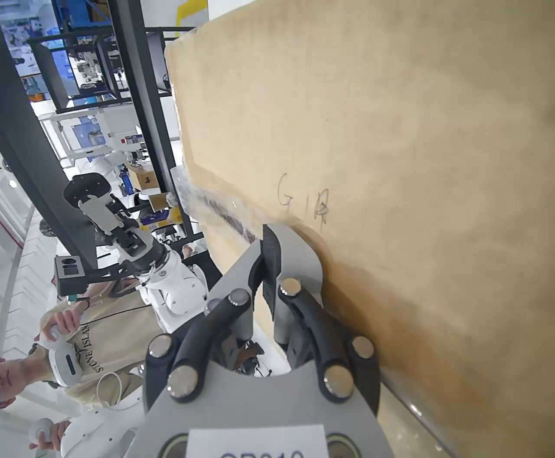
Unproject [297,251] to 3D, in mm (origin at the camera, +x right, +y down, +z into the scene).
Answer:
(12, 11, 97)

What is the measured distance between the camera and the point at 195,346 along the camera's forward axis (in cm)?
6.6

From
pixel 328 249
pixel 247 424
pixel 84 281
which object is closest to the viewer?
pixel 247 424

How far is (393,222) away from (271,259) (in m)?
0.056

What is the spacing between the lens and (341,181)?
0.263ft

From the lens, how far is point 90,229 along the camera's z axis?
2.587ft

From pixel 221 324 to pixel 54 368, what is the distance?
103.9cm

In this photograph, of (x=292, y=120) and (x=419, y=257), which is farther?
(x=292, y=120)

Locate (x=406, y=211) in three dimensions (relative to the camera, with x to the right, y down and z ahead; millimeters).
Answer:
(42, -5, 64)

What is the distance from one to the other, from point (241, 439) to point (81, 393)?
3.664 ft

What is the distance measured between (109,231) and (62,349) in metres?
0.812

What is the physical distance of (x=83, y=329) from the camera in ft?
2.536

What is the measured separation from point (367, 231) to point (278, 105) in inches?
2.63

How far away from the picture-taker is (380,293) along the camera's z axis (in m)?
0.082

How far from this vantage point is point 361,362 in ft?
0.215

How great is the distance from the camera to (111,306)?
2.644ft

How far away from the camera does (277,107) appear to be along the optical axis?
9.3 centimetres

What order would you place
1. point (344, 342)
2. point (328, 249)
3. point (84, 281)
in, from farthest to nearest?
point (84, 281) → point (328, 249) → point (344, 342)

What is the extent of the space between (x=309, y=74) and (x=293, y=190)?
0.161 ft

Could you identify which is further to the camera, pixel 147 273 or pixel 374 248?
pixel 147 273

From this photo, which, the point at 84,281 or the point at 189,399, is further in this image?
the point at 84,281

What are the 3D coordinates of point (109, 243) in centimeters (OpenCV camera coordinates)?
(-23.0, 2.0, 29.1)

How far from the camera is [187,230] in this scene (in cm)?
76.0
